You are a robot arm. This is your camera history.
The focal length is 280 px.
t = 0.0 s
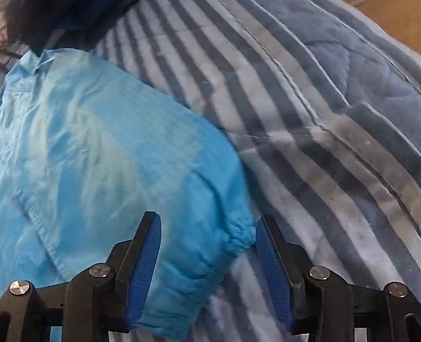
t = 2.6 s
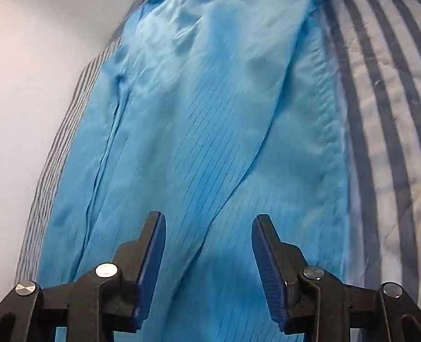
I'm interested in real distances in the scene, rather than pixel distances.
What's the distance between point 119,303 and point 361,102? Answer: about 18.0 cm
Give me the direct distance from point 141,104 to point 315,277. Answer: about 32.1 cm
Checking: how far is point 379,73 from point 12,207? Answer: about 75.5 cm
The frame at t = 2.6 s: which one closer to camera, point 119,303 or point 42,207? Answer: point 119,303
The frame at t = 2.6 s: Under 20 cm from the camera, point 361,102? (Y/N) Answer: Y
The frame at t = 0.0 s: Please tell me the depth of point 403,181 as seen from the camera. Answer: about 10.8 cm
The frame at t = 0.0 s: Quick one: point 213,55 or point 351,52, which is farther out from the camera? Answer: point 213,55
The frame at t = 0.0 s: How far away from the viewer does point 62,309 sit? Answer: about 6.5 cm
